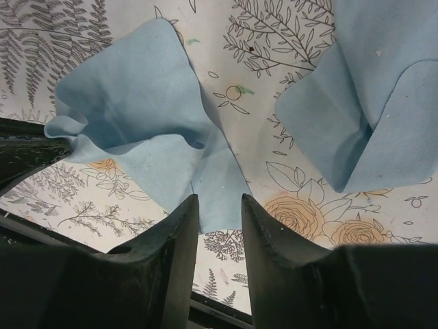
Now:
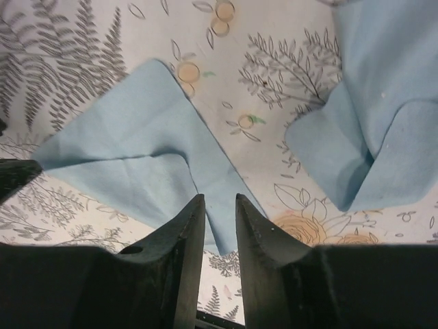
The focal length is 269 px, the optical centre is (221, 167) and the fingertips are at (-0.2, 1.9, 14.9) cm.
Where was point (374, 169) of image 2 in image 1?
[371, 143]
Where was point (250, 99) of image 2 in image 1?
[237, 67]
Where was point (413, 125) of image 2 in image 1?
[420, 91]
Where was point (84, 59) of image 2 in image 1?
[74, 32]
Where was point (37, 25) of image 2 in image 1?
out of view
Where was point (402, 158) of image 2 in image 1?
[406, 130]
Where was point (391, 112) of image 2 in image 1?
[394, 76]
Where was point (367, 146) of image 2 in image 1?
[366, 117]
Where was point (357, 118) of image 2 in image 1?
[353, 85]
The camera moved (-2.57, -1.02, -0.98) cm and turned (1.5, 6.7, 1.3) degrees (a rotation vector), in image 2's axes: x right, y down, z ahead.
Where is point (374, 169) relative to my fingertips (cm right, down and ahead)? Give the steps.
In image 1: (371, 143)
Lens distortion: small
With the camera's turn undone = (371, 143) rotated by (-1.5, -6.7, -1.3) degrees = (331, 148)
Shift in x = 331 − 374 = -43 px
Pixels from centre = 331 − 221 = 110 px
Depth = (focal length × move right − pixels from centre × move ahead) / shift = (269 × (-2.57) − 110 × (-0.98)) / (-43) = (-691.33 − (-107.8)) / (-43) = -583.53 / (-43) = 13.6 cm
Right of the camera = (x − centre x) × depth / focal length = (374 − 221) × 13.6 / 269 = 7.7 cm
Down from the camera = (y − centre y) × depth / focal length = (169 − 167) × 13.6 / 269 = 0.1 cm
Offset = (right, down, depth) − fingertips = (7.7, 0.1, 13.6) − (-0.2, 1.9, 14.9) = (7.9, -1.8, -1.3) cm
Between the fingers? no
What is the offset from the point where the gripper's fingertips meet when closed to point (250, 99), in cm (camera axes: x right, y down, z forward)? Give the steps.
In image 1: (237, 67)
Lens distortion: small
With the camera's turn undone = (237, 67) rotated by (-1.5, -6.7, -1.3) degrees = (203, 75)
Shift in x = 203 − 250 = -47 px
Pixels from centre = 203 − 221 = -18 px
Depth = (focal length × move right − pixels from centre × move ahead) / shift = (269 × (-2.57) − (-18) × (-0.98)) / (-47) = (-691.33 − 17.64) / (-47) = -708.97 / (-47) = 15.1 cm
Right of the camera = (x − centre x) × depth / focal length = (250 − 221) × 15.1 / 269 = 1.6 cm
Down from the camera = (y − centre y) × depth / focal length = (99 − 167) × 15.1 / 269 = -3.8 cm
Offset = (right, down, depth) − fingertips = (1.6, -3.8, 15.1) − (-0.2, 1.9, 14.9) = (1.8, -5.7, 0.2) cm
Between the fingers? no
